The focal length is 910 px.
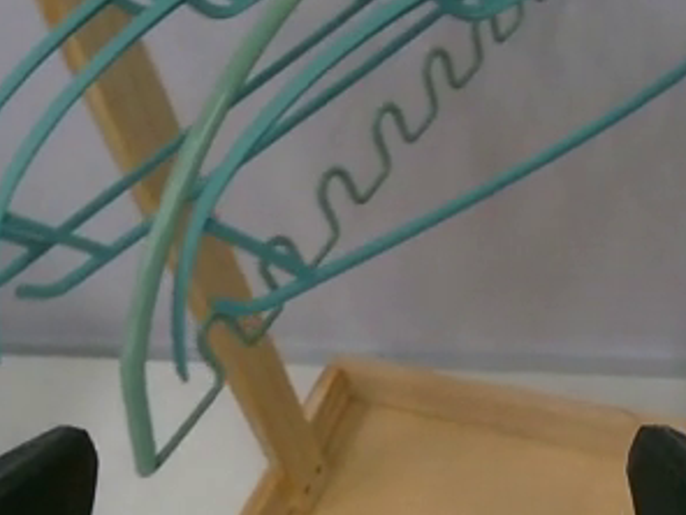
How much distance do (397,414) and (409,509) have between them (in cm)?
10.2

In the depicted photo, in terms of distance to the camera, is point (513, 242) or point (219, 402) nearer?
point (513, 242)

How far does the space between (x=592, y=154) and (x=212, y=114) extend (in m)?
0.399

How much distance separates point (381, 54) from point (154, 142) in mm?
189

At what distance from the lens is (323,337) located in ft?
3.005

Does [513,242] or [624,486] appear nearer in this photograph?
[624,486]

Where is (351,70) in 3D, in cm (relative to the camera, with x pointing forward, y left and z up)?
(66.4, -0.7, 13.3)

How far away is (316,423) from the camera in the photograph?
788mm

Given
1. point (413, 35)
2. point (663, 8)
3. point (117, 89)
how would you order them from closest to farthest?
point (117, 89) < point (663, 8) < point (413, 35)

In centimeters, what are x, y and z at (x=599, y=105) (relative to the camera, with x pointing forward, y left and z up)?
(65.0, -18.4, 10.8)

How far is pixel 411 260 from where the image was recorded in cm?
81.1

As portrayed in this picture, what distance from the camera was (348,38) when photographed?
1.179ft

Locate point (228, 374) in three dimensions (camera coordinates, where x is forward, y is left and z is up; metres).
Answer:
(0.657, 0.082, -0.085)

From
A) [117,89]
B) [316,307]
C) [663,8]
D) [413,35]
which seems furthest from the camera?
[316,307]

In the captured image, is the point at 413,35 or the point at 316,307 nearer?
the point at 413,35

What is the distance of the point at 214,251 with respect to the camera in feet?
1.966

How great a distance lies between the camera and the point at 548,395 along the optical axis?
29.38 inches

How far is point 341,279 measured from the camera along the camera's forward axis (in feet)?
2.792

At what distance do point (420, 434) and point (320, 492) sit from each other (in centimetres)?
10.1

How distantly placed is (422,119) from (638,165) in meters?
0.166

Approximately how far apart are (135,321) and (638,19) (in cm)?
40.3

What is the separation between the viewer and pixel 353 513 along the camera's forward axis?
2.479ft

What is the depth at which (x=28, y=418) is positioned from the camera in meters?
0.954
